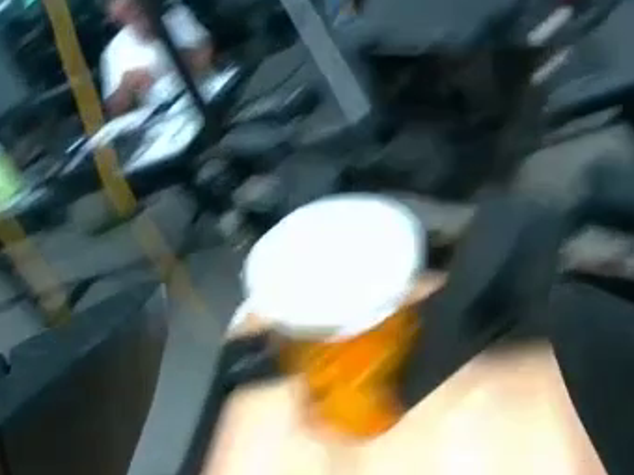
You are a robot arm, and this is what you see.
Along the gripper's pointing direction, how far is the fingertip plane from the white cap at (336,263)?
roughly 0.058 metres
